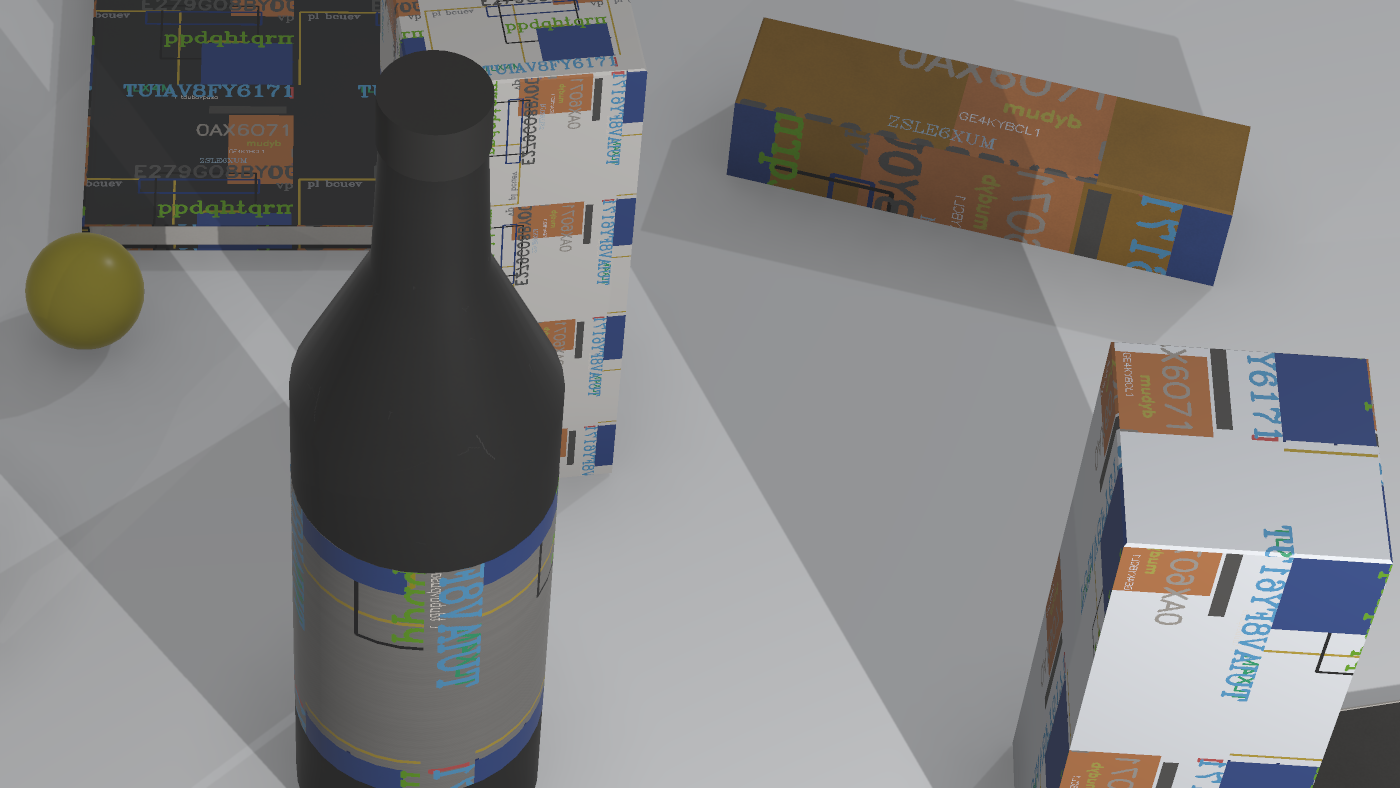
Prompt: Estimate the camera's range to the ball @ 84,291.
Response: 122 cm

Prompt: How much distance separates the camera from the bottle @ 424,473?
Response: 99 cm

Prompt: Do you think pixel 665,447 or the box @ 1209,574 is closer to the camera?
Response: the box @ 1209,574

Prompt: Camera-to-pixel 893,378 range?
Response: 127 cm

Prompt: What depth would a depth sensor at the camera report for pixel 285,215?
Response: 128 cm

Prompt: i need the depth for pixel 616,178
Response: 112 cm

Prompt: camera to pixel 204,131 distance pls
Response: 130 cm

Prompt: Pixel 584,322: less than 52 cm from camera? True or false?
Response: false

